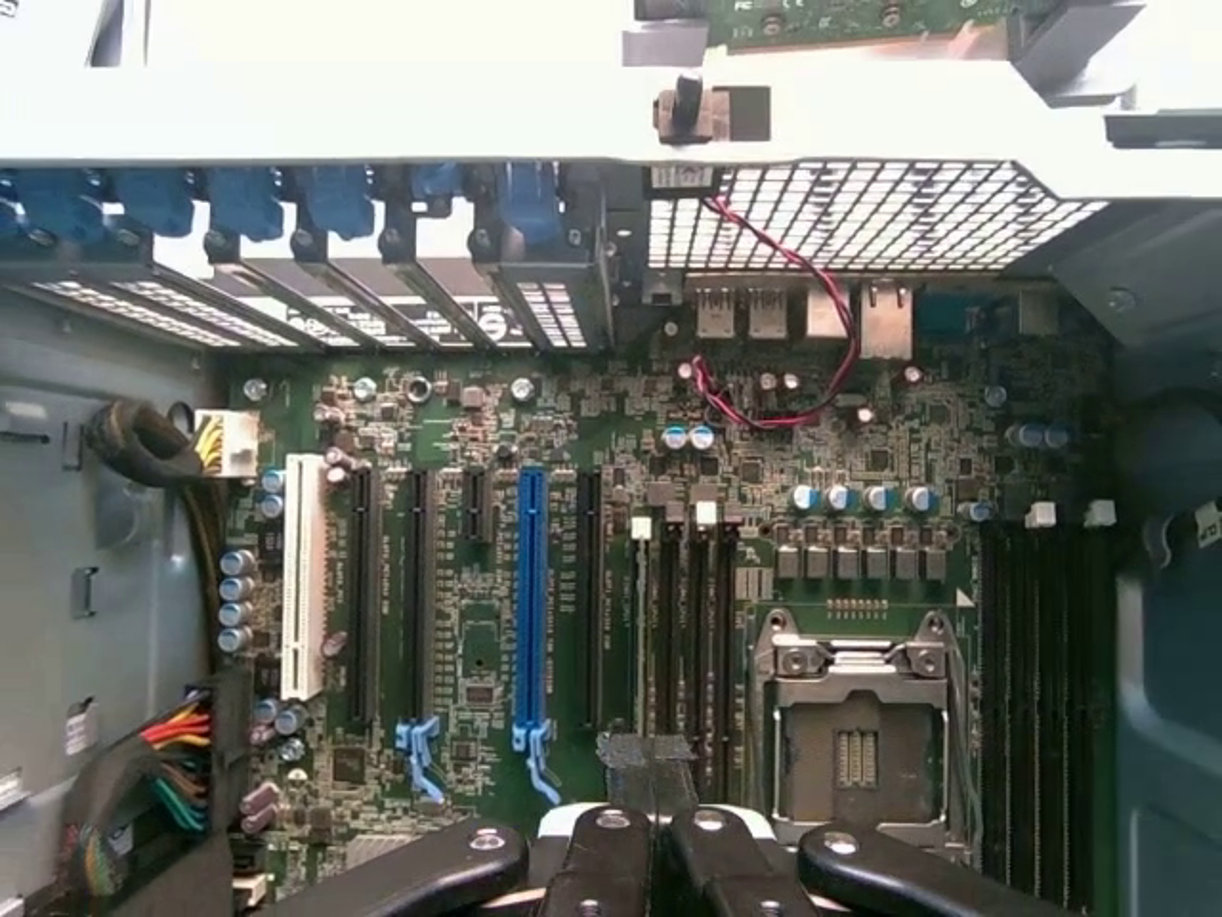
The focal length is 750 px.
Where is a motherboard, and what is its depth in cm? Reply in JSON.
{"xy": [510, 562], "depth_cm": 27.7}
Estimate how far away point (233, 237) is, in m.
0.17
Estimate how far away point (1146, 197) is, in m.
0.14
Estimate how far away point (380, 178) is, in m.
0.17
